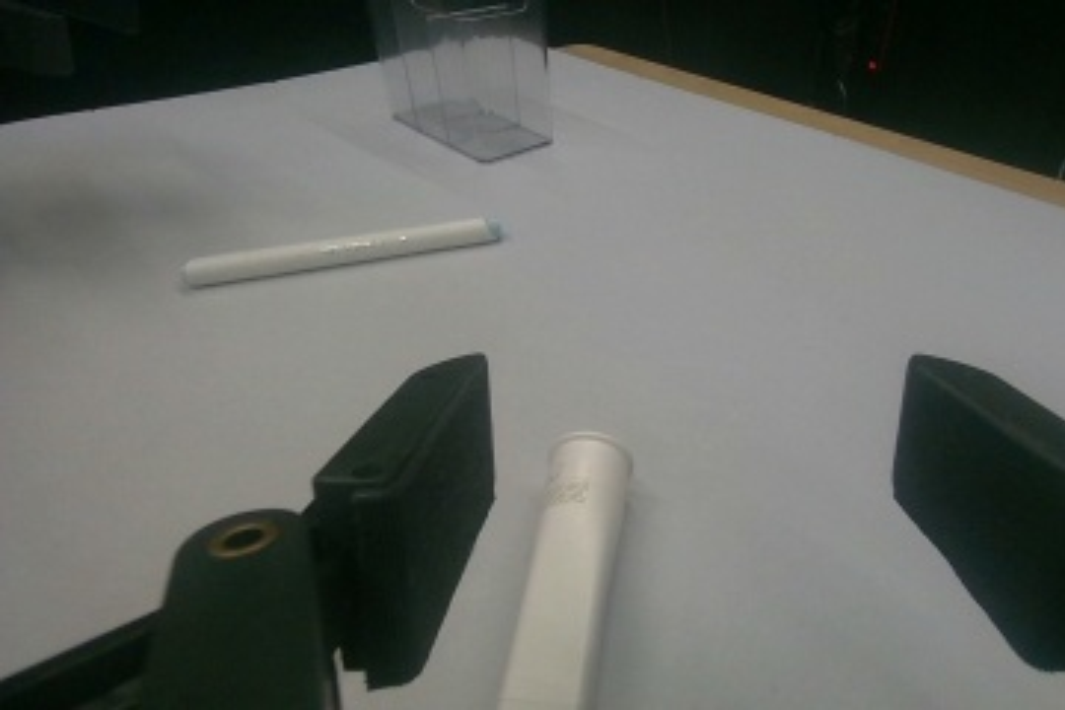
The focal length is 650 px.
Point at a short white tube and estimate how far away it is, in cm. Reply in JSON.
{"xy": [551, 673], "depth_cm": 14.3}
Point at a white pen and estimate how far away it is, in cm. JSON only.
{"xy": [386, 244], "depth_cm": 31.7}
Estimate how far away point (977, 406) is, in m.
0.079
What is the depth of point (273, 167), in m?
0.404
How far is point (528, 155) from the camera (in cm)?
42.9
